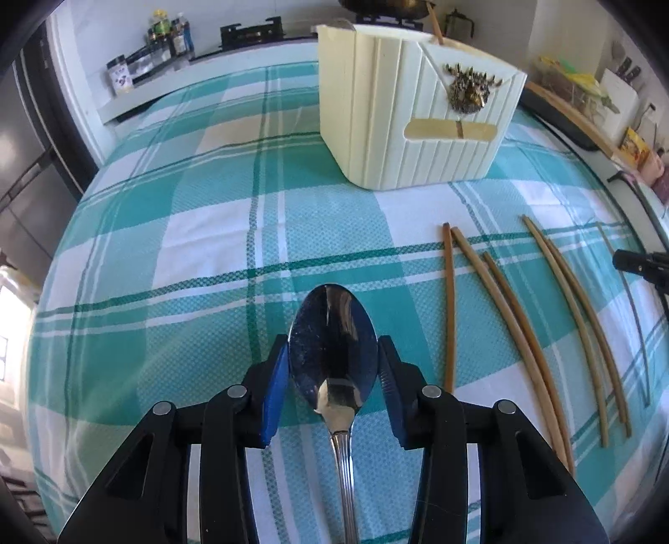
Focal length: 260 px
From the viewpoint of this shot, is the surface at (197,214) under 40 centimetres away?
Yes
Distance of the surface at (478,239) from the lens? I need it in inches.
Approx. 7 inches
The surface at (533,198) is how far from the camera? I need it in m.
Approx. 0.21 metres
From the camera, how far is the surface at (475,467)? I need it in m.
Approx. 0.10 metres
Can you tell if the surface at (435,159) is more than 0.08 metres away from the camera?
Yes
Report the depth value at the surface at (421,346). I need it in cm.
Approx. 14 centimetres
